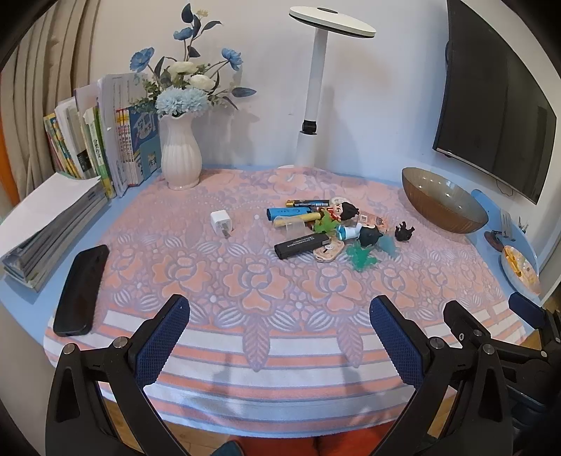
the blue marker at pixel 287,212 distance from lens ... 372 mm
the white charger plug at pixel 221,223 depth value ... 318 mm
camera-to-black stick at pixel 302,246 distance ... 299 mm
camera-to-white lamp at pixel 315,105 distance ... 417 mm
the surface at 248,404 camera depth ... 145 mm
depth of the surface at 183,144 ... 382 mm
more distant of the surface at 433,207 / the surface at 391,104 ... the surface at 391,104
